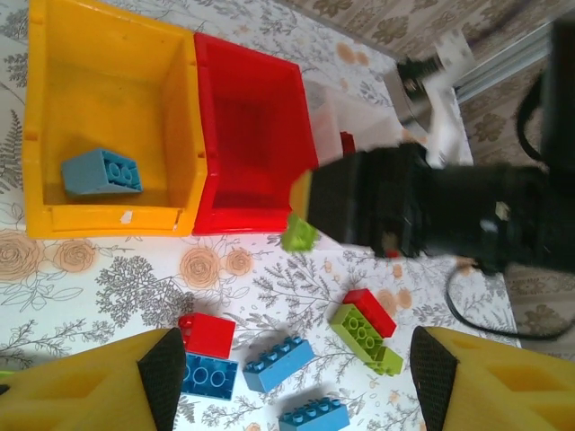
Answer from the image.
Sweeping your eyes across from the left edge, would the orange bin @ (112, 72) be seen before or after the midpoint?
[1] before
[2] after
[1] before
If I poke the orange bin @ (112, 72) on its left side, will it slide toward the centre of the photo?
[1] yes
[2] no
[1] yes
If this photo were mirrored horizontally, on which side of the gripper would the green brick @ (350, 325) appear, right or left?
[1] left
[2] right
[1] left
